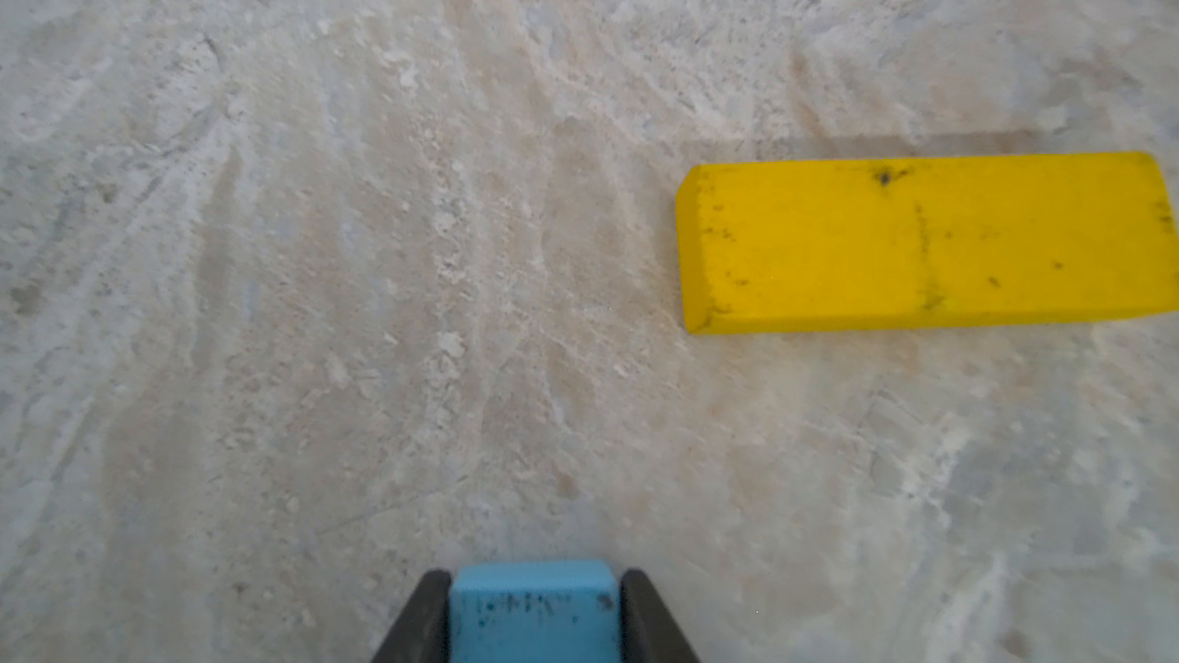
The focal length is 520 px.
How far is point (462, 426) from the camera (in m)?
0.105
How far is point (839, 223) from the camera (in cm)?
9.9
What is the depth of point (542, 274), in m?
0.112
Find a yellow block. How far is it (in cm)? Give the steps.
Location: (995, 238)
Edge pixels: (932, 158), (937, 326)
Size in the image = sqrt((937 - 932)**2 + (326 - 158)**2) = 168 px
Actual size ~ 3.0 cm
Depth = focal length * actual size / size in the image = 520 * 3.0 / 168 = 9.3 cm
